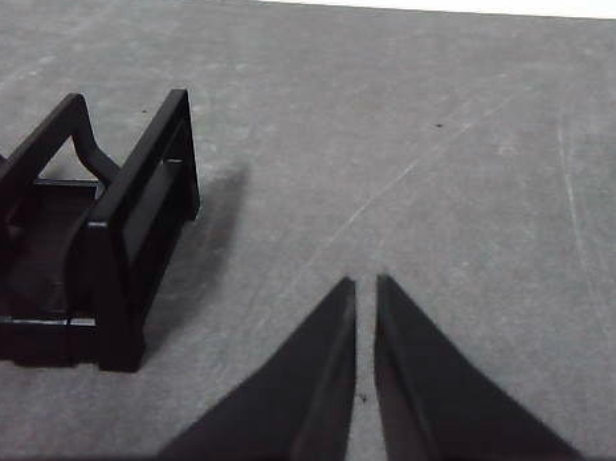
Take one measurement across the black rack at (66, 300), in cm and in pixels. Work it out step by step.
True span ≈ 12.5 cm
Edge pixels: (63, 364), (64, 99)
Span in the image = √((64 − 63)² + (364 − 99)²) = 265 px
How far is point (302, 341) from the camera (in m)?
0.093
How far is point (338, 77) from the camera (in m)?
0.534
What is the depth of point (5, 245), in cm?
23.6
